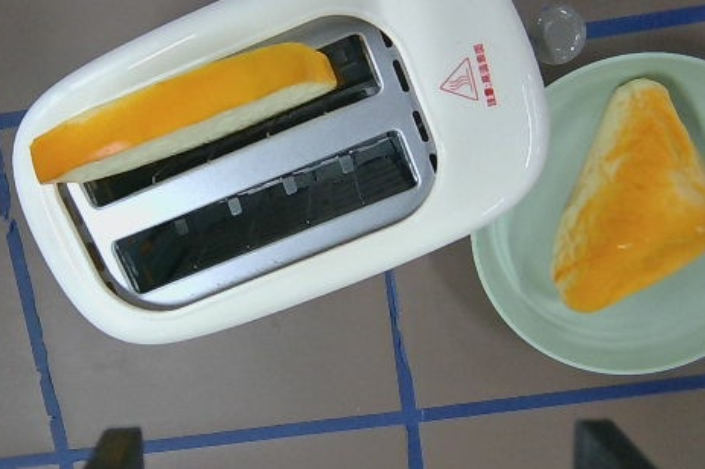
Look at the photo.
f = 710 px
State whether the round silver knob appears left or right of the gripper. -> right
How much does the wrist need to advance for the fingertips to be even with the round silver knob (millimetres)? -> 148mm
